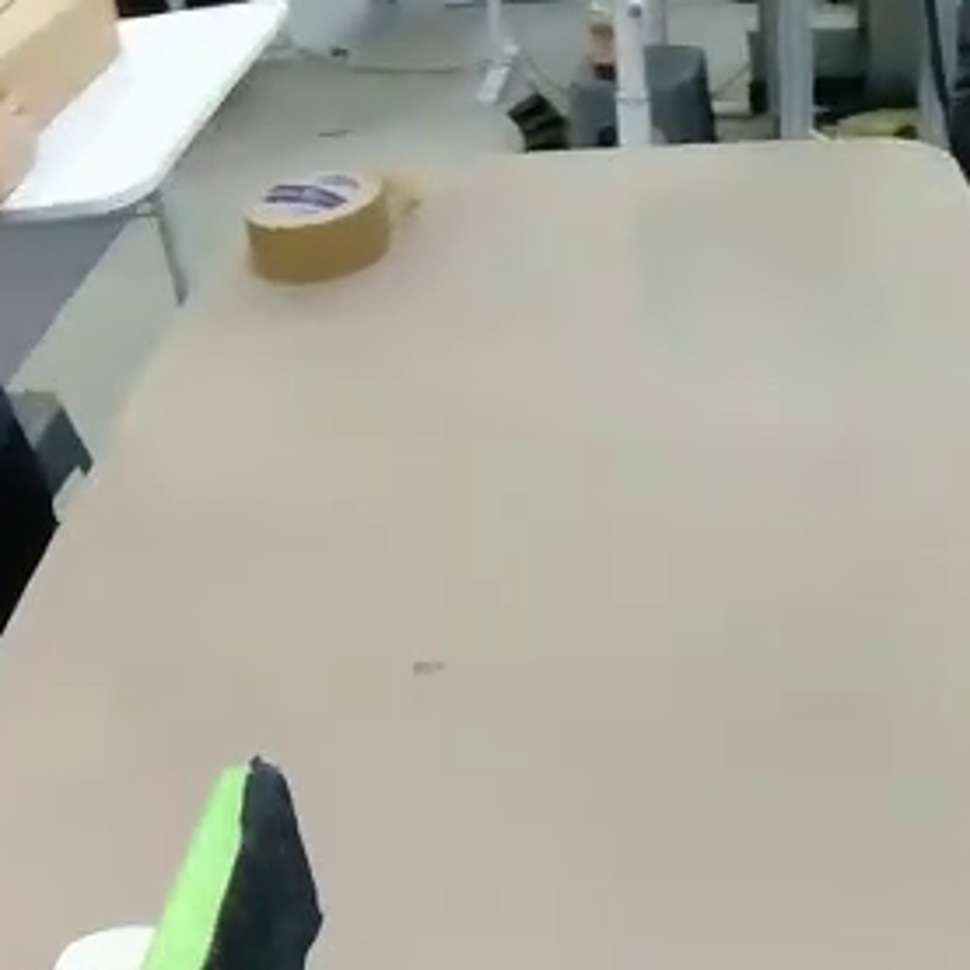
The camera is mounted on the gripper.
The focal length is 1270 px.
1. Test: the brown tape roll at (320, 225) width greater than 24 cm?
no
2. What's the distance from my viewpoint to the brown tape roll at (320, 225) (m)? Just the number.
0.903
